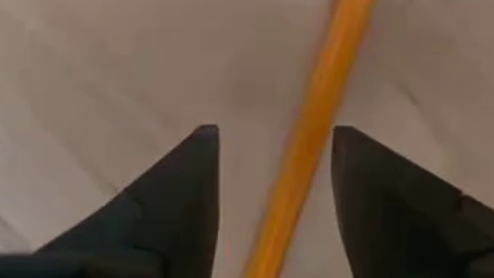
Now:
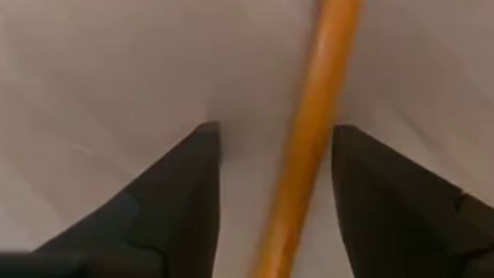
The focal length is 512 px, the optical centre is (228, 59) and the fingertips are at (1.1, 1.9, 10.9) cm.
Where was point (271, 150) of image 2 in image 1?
[280, 126]
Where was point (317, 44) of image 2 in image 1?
[331, 32]
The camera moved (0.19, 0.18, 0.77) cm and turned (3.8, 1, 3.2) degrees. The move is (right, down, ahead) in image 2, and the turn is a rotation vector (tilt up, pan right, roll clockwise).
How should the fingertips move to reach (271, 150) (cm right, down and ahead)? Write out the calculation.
In image 1: (280, 126)
Lens distortion: small
Without the rotation = (280, 126) rotated by (-3.8, -1, -3.2) degrees = (276, 158)
Disparity in y = 158 - 150 = 8 px, too small to triangulate
Estimated depth: about 10.7 cm
Right of the camera = (x - centre x) * depth / focal length = (271 - 228) * 10.7 / 512 = 0.9 cm
Down from the camera = (y - centre y) * depth / focal length = (150 - 59) * 10.7 / 512 = 1.9 cm
From the fingertips = (right, down, depth) - fingertips = (0.9, 1.9, 10.7) - (1.1, 1.9, 10.9) = (-0.2, 0.0, -0.2) cm
Between the fingers? yes
